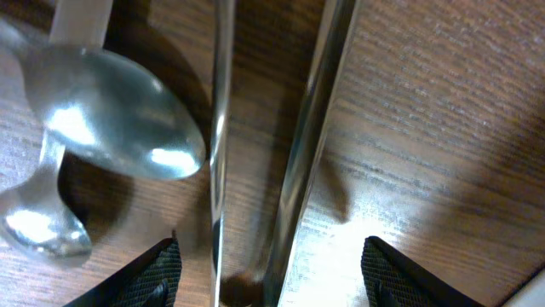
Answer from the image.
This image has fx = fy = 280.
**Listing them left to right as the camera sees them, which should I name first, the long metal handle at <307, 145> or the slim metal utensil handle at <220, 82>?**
the slim metal utensil handle

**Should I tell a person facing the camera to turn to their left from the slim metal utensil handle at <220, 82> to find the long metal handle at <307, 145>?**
yes

